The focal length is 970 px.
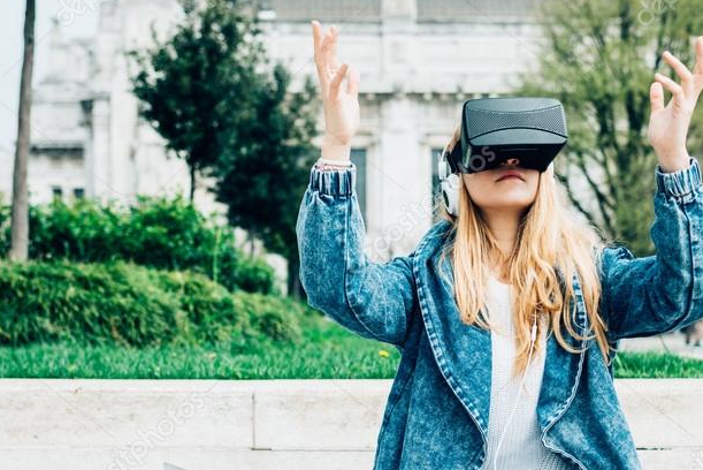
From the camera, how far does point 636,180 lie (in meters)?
22.0

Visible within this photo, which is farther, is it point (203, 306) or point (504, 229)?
point (203, 306)

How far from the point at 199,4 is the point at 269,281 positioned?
278 inches

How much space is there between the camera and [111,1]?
39.0 m

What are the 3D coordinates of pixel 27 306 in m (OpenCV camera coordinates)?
(-2.20, 0.49, 6.62)

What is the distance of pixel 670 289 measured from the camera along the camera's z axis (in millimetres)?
2247

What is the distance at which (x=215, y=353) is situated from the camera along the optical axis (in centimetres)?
605

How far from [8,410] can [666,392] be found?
2657mm

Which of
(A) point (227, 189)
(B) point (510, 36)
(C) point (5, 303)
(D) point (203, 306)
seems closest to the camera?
(C) point (5, 303)

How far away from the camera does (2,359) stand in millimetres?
5088

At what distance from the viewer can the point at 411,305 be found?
2.50m

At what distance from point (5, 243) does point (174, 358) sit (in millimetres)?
5572

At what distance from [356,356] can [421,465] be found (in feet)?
12.4

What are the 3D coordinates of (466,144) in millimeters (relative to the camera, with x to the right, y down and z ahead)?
(279, -218, 2365)

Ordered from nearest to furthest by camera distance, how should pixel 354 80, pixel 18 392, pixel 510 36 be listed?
pixel 354 80
pixel 18 392
pixel 510 36

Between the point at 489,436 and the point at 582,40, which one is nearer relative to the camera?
the point at 489,436

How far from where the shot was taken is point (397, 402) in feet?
8.33

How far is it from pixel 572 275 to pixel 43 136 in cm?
4157

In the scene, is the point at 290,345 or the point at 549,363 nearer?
the point at 549,363

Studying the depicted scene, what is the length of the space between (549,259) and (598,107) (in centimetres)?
2079

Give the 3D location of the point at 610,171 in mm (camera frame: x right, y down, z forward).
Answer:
(6509, -1600, 24496)

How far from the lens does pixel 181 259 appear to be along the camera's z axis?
10771mm

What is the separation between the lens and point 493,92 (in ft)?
124
